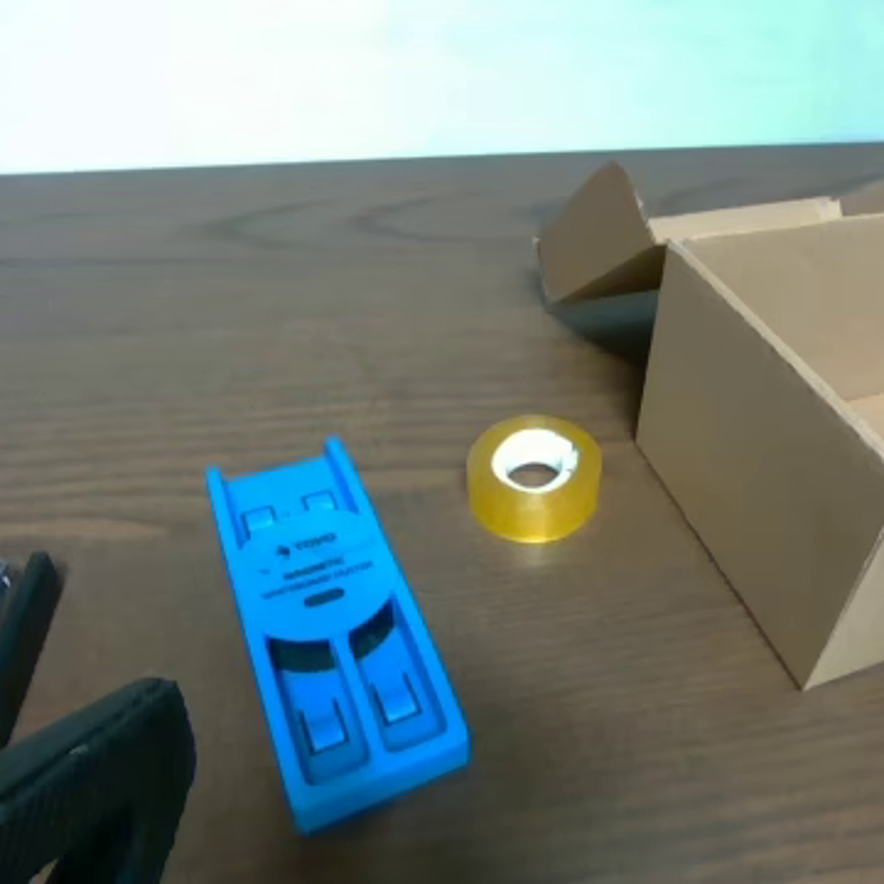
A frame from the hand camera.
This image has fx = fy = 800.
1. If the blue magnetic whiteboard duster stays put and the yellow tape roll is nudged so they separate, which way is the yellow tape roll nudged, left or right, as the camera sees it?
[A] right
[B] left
A
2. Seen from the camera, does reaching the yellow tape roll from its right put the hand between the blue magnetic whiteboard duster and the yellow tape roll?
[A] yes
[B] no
B
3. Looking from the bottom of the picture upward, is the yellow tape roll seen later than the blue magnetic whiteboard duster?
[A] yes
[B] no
A
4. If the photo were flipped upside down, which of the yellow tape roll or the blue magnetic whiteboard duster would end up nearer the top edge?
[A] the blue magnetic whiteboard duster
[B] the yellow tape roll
A
